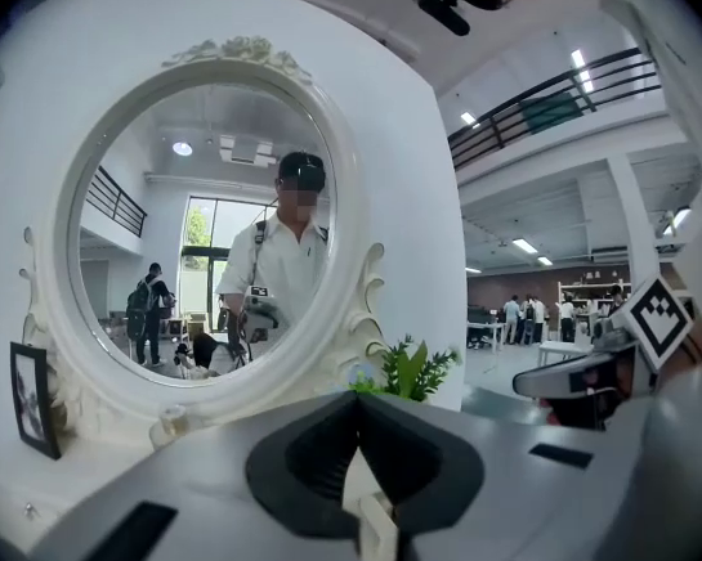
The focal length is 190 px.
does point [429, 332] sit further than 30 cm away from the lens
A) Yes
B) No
A)
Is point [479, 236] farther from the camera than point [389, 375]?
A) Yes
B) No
A)
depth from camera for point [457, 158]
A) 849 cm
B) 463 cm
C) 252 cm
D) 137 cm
C)
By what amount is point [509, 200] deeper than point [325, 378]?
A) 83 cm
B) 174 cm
B)
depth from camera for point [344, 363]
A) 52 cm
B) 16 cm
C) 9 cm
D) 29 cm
D)
